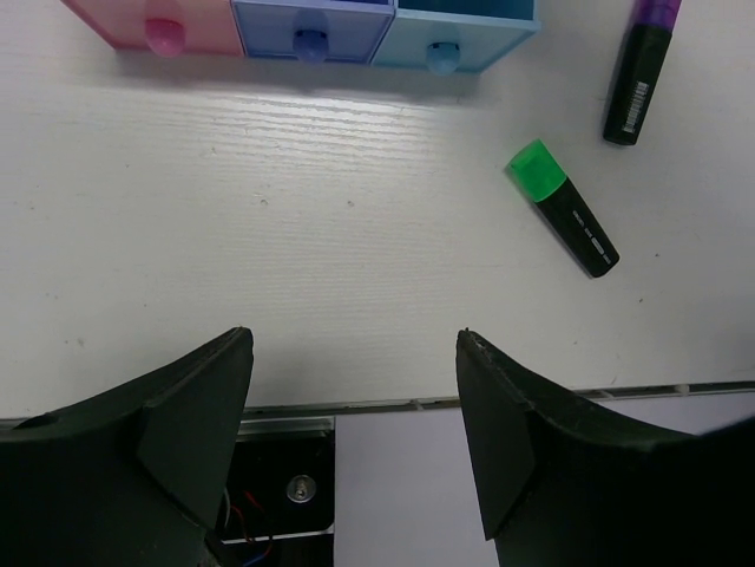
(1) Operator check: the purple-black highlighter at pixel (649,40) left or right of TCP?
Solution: I'm going with right.
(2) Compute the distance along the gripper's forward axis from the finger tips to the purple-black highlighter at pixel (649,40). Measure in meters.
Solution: Around 0.232 m forward.
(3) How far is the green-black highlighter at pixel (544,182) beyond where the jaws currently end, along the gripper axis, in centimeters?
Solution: 16.2 cm in the pointing direction.
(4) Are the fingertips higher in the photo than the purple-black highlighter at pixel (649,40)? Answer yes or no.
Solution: No.
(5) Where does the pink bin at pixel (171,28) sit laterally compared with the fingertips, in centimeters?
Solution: Around 9.3 cm left.
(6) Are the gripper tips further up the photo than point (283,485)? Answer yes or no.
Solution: Yes.
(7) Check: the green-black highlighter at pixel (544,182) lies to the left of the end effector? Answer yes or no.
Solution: no
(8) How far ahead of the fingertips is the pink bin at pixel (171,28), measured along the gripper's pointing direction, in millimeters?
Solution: It's 159 mm.
